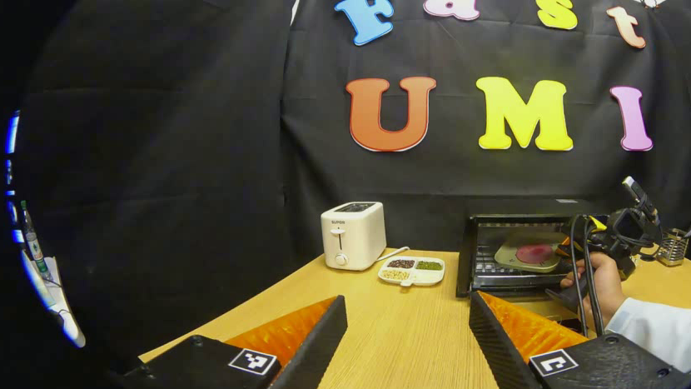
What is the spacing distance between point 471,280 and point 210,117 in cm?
83.2

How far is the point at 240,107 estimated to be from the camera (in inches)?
30.65

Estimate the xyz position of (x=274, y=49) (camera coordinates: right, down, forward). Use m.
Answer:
(-0.299, -0.585, 0.823)

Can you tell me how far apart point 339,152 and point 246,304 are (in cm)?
62.7

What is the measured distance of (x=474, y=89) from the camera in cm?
74.1

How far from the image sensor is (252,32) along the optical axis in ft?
2.41

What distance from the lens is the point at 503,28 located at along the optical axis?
679 millimetres

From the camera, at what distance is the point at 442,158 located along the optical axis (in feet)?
2.58

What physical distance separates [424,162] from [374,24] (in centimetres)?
66.4

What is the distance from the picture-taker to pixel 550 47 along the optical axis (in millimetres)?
618

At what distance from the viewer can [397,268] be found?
597 mm

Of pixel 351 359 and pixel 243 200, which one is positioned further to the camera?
pixel 243 200

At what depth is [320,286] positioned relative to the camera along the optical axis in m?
0.57

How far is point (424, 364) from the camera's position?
28.3 cm

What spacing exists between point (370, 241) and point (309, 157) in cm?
44.7

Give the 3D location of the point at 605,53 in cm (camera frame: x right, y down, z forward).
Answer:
(92.0, -61.6, 48.2)

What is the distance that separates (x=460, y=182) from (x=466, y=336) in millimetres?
563

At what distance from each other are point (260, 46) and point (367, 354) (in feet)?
3.35

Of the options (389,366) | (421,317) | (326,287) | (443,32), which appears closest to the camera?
(389,366)

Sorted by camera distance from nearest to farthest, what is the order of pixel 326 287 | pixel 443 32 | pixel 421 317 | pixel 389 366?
pixel 389 366, pixel 421 317, pixel 326 287, pixel 443 32

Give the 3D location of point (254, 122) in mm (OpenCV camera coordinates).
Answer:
(-316, -261, 828)

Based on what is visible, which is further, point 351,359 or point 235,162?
point 235,162

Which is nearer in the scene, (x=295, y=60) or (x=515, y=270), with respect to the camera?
(x=515, y=270)
